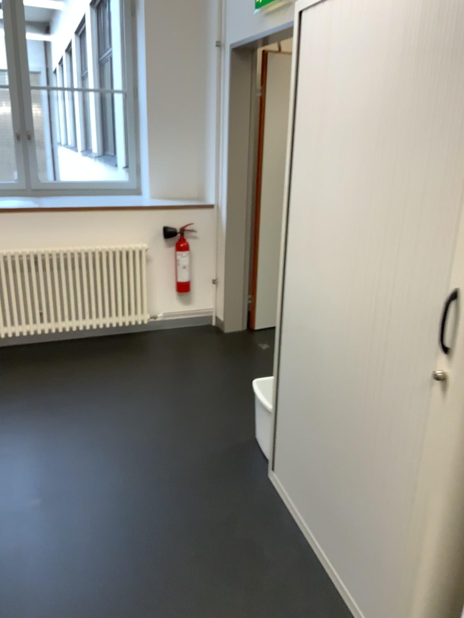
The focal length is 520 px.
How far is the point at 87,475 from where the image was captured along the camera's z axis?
2299 mm

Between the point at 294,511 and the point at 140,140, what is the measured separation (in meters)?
3.24

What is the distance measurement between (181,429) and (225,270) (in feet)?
5.27

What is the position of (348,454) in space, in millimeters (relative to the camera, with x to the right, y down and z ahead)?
(360, 467, 1594)

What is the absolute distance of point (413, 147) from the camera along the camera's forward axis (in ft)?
3.96

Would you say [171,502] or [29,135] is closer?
[171,502]

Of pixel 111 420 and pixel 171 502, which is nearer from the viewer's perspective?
pixel 171 502

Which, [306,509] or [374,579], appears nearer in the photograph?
[374,579]

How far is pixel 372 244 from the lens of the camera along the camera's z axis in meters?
1.40

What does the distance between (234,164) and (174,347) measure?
4.55 ft

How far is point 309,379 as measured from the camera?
1829 millimetres

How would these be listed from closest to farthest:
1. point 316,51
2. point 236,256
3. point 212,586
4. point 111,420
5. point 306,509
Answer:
point 316,51, point 212,586, point 306,509, point 111,420, point 236,256

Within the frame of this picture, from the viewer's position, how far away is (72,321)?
367cm

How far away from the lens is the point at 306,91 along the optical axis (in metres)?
1.66

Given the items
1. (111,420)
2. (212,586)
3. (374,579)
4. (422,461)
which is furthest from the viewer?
(111,420)

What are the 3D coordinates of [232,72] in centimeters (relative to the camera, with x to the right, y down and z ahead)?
(1, -157, 353)

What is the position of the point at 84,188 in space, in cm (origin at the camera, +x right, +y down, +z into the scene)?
(-120, -93, 423)

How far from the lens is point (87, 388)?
3080mm

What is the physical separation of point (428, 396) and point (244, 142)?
280 centimetres

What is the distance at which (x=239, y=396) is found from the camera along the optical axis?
306 centimetres

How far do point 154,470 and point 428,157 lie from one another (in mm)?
1799

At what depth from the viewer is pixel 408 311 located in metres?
1.27

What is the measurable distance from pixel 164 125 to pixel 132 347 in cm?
180
